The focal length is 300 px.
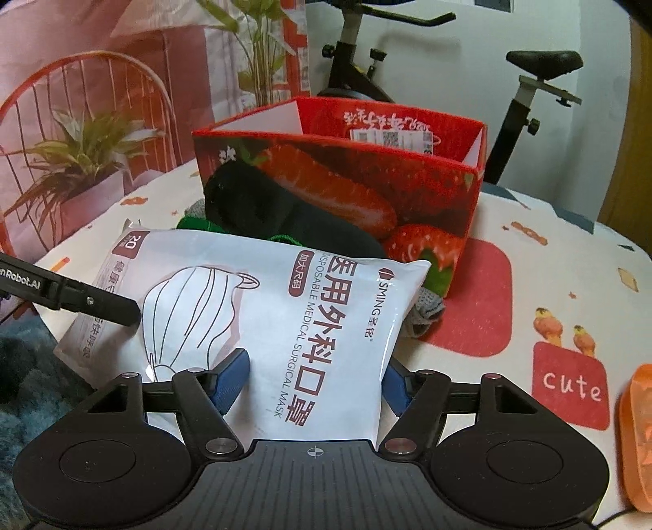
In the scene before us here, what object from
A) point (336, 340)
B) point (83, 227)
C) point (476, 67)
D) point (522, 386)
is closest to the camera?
point (336, 340)

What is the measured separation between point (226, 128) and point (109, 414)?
1.247 ft

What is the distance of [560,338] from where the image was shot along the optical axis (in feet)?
0.713

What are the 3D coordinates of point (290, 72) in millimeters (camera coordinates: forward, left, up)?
(747, 63, 634)

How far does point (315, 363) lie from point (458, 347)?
0.498 ft

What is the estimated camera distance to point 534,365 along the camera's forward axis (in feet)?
0.668

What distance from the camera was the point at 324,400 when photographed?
0.134m

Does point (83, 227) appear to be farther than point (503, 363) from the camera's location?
Yes

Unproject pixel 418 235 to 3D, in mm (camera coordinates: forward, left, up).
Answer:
(244, -90, 42)

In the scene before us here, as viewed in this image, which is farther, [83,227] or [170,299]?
[83,227]

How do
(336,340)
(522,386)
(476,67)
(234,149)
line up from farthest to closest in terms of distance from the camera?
(476,67) → (234,149) → (522,386) → (336,340)

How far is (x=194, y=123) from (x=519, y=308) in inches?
27.35

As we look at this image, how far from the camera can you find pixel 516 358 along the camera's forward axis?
0.212 meters

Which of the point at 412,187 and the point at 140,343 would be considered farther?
the point at 412,187

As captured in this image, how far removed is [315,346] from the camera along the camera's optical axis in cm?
14.0

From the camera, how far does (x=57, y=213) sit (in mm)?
381

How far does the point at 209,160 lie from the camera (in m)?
0.320

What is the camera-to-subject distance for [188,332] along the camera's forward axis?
0.156 meters

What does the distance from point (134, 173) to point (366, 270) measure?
22.30 inches

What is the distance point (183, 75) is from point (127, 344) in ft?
1.989

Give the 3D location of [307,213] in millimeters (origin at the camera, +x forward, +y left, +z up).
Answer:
(277, 4, 66)

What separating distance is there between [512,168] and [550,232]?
857 mm

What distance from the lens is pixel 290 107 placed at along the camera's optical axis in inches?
17.34
